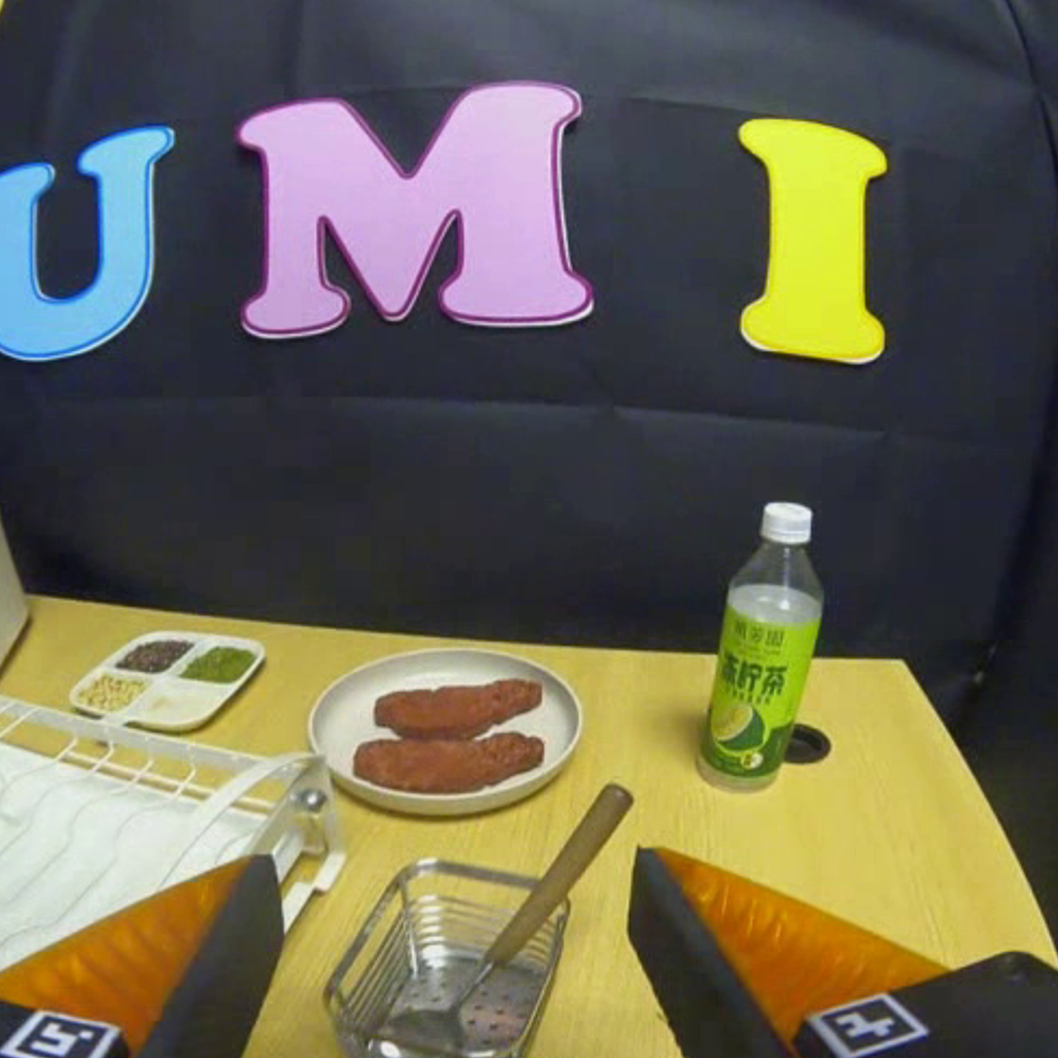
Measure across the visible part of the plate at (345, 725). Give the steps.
Physical size ≈ 19.3 cm
Edge pixels: (311, 732), (579, 732)
Size in pixels = 579 - 311 = 268 px
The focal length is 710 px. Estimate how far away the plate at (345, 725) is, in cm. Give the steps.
Distance from the camera = focal length · physical size / size in pixels = 710 · 19.3 / 268 = 51.1 cm
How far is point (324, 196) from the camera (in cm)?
58.6
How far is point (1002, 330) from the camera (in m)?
0.543
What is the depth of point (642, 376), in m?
0.625
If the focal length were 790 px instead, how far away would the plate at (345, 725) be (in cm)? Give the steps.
Distance from the camera = focal length · physical size / size in pixels = 790 · 19.3 / 268 = 56.9 cm
